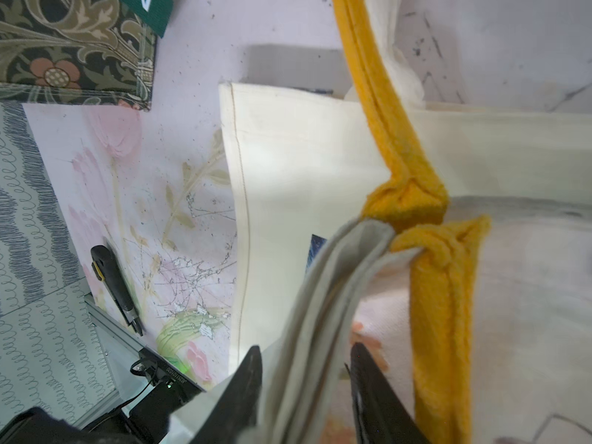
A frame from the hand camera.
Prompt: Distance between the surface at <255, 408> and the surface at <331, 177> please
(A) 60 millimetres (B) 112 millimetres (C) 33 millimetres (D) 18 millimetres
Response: (B) 112 millimetres

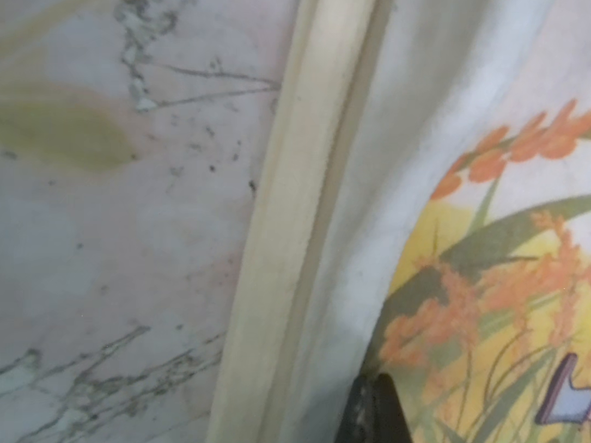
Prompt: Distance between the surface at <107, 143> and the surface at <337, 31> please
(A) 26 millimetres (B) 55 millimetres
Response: (B) 55 millimetres

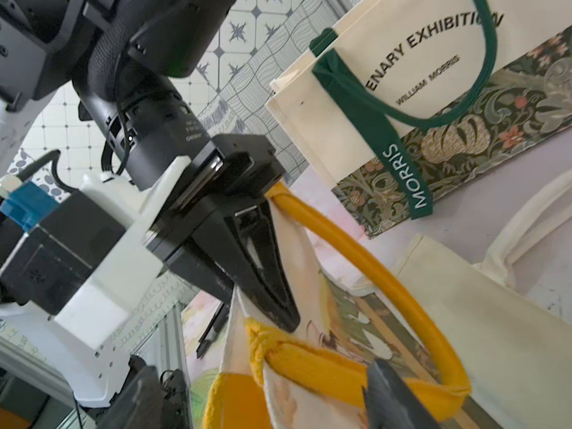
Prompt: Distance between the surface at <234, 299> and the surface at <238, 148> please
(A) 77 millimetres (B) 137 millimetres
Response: (A) 77 millimetres

